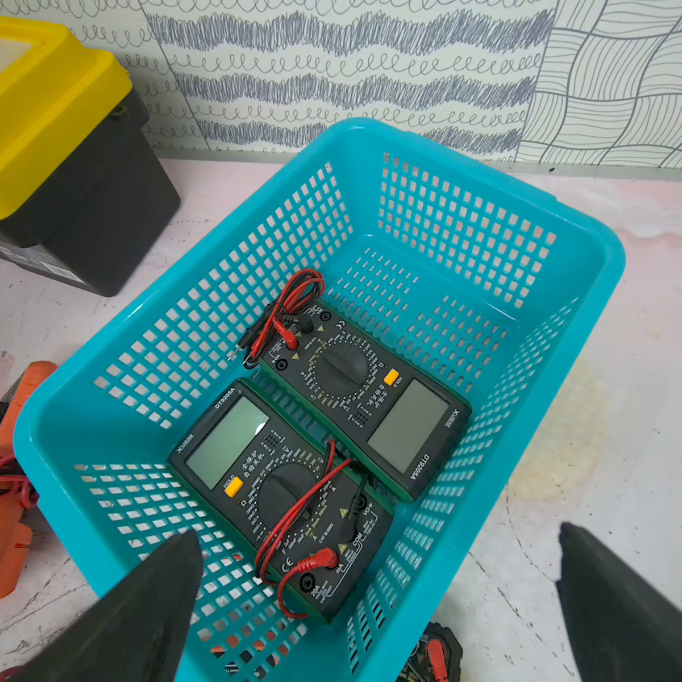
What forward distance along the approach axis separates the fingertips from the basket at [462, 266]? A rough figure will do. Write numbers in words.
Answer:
Two hundred ninety-one millimetres.
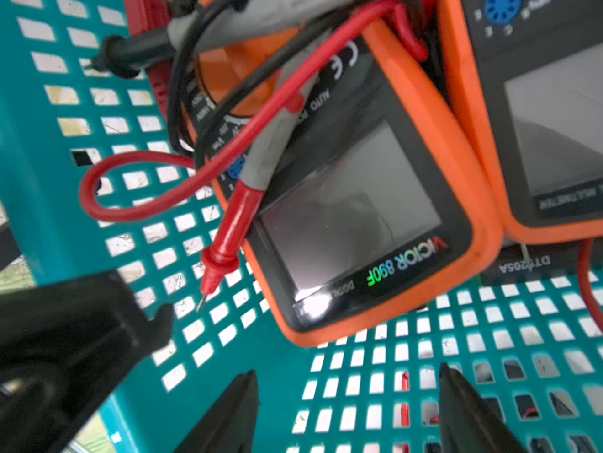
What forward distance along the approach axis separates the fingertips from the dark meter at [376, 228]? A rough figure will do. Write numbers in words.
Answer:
Fifteen millimetres.
